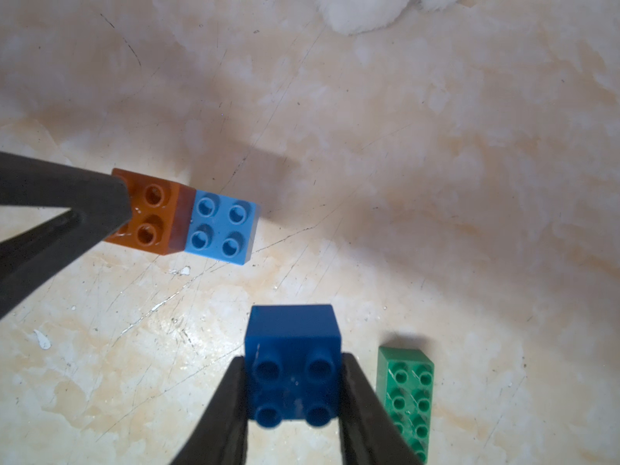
(1) What's the depth to point [64, 397]?
Solution: Depth: 0.183 m.
(2) Point [72, 92] and point [64, 397]: distance?
Solution: 0.214 m
(3) How far would I have to move to get from point [0, 200] to point [574, 190] in a straight line?
Solution: Around 0.317 m, point to point.
